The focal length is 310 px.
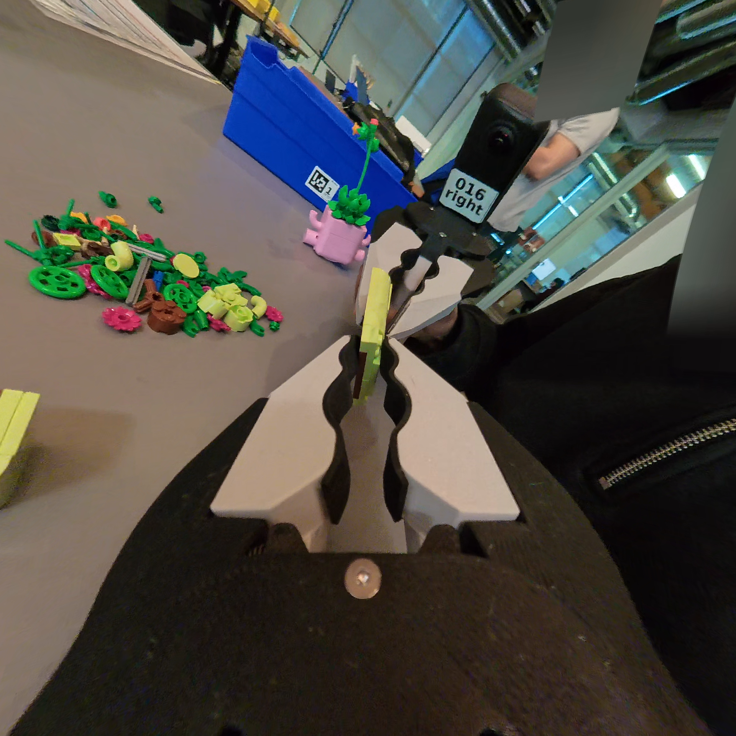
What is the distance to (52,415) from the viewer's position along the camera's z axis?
4.56 inches

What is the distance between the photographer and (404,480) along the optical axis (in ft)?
0.231

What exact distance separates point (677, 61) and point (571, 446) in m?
4.400

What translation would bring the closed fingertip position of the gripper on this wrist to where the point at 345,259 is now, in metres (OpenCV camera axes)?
(-0.027, -0.115, 0.218)

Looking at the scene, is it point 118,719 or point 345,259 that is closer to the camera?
point 118,719

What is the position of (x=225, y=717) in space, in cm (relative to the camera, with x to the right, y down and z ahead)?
(-1.7, 4.2, 3.8)

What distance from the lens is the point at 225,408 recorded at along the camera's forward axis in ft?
0.540

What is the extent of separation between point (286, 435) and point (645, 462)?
0.656 feet

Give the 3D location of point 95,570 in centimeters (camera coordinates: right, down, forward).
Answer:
(-8.8, 6.5, 9.9)

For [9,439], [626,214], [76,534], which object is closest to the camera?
[9,439]

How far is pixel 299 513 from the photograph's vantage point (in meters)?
0.066

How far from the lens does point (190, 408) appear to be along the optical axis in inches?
5.97

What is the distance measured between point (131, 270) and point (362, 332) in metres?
0.146

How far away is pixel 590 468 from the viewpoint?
195mm

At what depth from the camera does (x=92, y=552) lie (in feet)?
0.332

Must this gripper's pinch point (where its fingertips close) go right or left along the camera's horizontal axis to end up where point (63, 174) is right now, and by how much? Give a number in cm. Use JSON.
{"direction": "left", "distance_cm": 18.6}

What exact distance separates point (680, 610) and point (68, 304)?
0.303 m

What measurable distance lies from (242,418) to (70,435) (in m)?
0.082

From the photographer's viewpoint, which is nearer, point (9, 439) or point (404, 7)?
point (9, 439)

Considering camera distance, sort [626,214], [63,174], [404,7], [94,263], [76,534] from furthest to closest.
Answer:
[404,7], [626,214], [63,174], [94,263], [76,534]

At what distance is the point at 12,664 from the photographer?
0.080 metres

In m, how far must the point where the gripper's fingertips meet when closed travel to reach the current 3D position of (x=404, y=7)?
6.622

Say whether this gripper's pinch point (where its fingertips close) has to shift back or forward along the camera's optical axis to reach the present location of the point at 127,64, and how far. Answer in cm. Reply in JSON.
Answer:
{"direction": "forward", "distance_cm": 18.8}

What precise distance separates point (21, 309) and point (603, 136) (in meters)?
1.891

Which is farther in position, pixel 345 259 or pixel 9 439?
pixel 345 259

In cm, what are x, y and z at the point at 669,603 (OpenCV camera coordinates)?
(13.2, 10.3, 13.5)

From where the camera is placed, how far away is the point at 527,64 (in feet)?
12.822
